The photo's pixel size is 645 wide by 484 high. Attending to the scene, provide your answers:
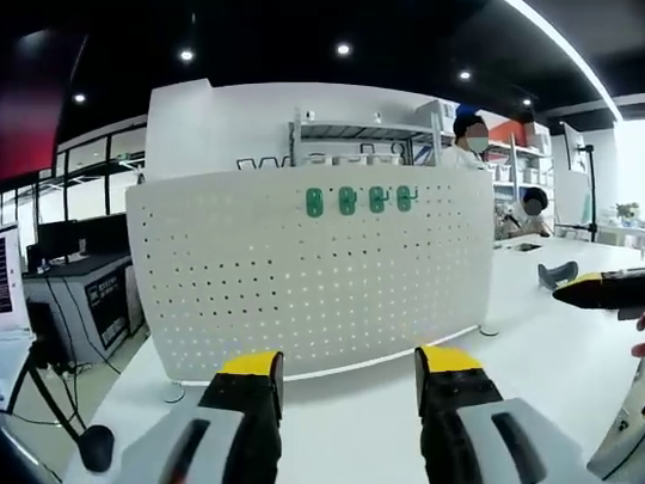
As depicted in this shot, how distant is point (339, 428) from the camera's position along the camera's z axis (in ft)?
0.967

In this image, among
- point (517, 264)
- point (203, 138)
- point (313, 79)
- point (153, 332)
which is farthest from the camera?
point (313, 79)

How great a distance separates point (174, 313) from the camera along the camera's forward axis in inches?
14.27

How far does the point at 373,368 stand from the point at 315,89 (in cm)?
301.4

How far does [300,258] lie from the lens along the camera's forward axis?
1.290ft

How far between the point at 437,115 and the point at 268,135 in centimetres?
197.5

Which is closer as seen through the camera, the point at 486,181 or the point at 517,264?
the point at 486,181

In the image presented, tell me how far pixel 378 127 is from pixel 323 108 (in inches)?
30.98

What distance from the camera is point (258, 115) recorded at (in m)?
2.521

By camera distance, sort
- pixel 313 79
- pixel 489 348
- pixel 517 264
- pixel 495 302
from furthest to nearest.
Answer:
pixel 313 79 > pixel 517 264 > pixel 495 302 > pixel 489 348

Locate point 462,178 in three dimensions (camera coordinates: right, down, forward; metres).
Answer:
(0.278, -0.125, 0.435)

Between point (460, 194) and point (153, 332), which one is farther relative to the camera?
point (460, 194)

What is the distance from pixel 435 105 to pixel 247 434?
10.541 ft

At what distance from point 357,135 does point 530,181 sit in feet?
9.217

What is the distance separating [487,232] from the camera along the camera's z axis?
18.46 inches

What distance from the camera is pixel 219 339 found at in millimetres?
384

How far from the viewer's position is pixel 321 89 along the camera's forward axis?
2641mm

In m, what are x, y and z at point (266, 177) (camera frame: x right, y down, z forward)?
(-0.084, -0.096, 0.364)

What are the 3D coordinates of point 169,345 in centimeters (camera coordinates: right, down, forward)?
(-28.0, 18.7, 36.6)

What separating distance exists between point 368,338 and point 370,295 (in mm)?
87

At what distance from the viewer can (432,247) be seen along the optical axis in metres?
0.441

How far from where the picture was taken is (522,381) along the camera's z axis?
0.927ft
